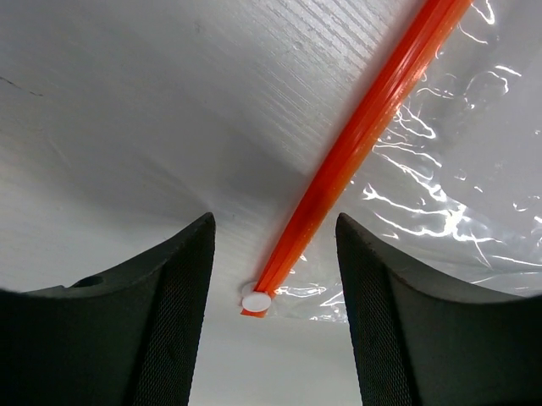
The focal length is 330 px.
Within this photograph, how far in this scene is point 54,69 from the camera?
0.351 ft

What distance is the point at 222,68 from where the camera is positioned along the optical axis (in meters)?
0.116

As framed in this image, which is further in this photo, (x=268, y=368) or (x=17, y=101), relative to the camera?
(x=268, y=368)

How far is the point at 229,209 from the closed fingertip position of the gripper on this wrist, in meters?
0.024

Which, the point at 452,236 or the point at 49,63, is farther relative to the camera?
the point at 452,236

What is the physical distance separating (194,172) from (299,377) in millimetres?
198

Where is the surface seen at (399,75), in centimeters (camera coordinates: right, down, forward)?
(4.7, -4.9, 12.4)

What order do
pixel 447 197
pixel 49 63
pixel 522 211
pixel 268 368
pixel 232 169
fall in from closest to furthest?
1. pixel 49 63
2. pixel 232 169
3. pixel 447 197
4. pixel 522 211
5. pixel 268 368

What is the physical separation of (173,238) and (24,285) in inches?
3.72

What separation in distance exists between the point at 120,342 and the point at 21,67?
9.6 cm

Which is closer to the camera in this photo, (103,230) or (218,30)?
(218,30)

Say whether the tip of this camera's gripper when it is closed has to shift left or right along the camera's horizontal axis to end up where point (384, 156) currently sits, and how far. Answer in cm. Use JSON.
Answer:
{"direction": "right", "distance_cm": 5.1}

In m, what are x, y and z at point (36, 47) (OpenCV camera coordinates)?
(-0.075, -0.049, 0.103)

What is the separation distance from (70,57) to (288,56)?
0.237 ft

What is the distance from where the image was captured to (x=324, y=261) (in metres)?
0.184

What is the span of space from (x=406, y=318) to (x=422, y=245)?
5.44 inches

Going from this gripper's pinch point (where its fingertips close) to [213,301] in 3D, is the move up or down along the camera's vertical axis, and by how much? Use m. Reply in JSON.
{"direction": "down", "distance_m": 0.037}

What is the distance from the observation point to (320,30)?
11.5 cm

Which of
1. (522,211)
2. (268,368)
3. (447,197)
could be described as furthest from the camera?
(268,368)

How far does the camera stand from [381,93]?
12.7 cm

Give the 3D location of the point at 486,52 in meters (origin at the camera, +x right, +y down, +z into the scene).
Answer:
(0.085, -0.061, 0.131)

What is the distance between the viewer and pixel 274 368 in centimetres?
24.1

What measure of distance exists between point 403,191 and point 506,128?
5.5cm

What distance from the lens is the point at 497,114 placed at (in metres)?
0.150

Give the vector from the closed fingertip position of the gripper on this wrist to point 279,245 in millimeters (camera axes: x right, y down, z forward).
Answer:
(3, 4, 17)

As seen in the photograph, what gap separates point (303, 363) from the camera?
246 mm

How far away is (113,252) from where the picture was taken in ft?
0.503
